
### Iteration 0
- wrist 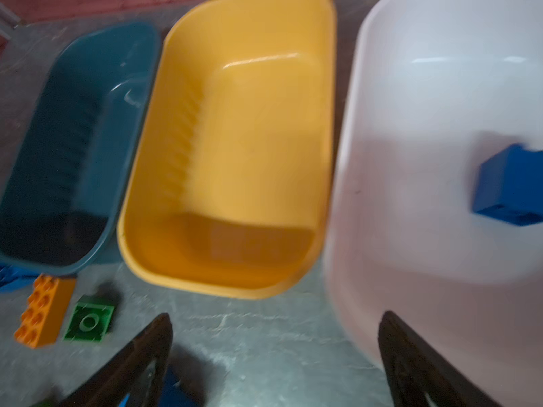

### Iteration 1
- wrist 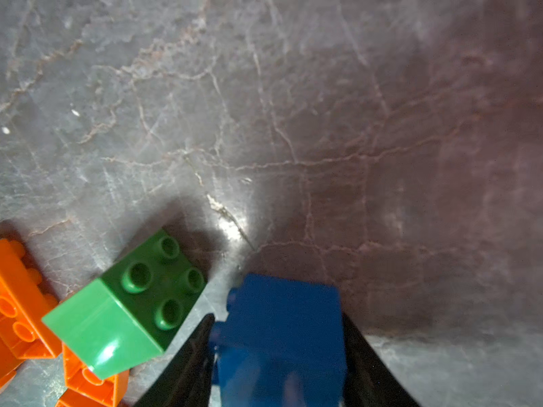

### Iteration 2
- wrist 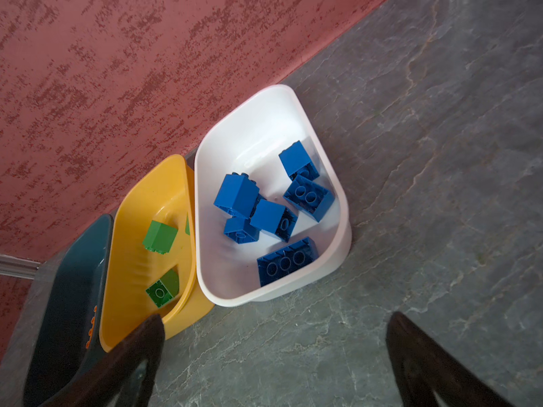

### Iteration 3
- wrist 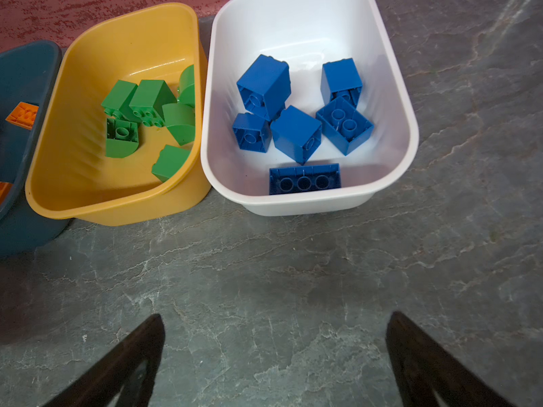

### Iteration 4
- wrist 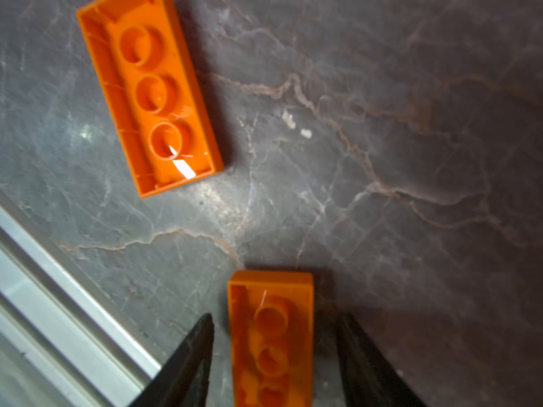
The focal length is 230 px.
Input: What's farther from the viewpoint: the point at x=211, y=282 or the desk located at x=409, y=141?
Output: My answer is the point at x=211, y=282.
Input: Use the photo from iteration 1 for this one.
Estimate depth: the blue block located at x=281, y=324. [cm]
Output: Roughly 7.8 centimetres.
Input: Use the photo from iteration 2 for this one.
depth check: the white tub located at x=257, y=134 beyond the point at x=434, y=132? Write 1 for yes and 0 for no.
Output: 1
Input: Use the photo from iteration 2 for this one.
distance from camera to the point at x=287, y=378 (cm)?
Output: About 21.7 centimetres.
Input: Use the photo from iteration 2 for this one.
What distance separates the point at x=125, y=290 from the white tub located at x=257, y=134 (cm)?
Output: That's roughly 28.8 centimetres.
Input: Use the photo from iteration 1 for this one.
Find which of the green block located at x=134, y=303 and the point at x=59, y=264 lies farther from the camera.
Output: The point at x=59, y=264.
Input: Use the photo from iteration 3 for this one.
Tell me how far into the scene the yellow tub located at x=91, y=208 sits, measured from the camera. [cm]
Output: I'd estimate 18.0 centimetres.
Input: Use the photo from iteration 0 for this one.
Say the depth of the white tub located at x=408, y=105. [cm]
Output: Looks like 20.4 centimetres.
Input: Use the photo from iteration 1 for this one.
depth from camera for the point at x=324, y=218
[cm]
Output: Its depth is about 8.3 centimetres.
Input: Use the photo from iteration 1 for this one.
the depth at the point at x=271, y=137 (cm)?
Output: Estimated at 7.7 centimetres.
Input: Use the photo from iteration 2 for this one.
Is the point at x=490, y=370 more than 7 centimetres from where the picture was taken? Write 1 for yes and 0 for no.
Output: 1
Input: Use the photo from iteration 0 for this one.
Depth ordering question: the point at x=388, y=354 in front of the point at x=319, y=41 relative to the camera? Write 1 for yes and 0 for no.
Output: 1
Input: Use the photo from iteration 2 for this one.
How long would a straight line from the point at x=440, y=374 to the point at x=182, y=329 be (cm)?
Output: Just about 28.7 centimetres.
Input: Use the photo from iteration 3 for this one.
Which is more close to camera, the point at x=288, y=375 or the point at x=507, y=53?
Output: That would be the point at x=288, y=375.
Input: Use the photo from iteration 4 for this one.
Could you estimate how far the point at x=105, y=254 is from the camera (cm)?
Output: 11.0 centimetres or so.
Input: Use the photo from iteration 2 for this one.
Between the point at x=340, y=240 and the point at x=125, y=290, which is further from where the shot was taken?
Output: The point at x=125, y=290 is farther.
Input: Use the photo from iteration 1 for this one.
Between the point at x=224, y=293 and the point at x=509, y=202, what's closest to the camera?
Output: The point at x=509, y=202.
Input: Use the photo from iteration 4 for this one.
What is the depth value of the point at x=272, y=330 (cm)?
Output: Around 8.9 centimetres.
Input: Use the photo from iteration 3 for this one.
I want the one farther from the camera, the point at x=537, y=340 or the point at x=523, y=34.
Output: It's the point at x=523, y=34.
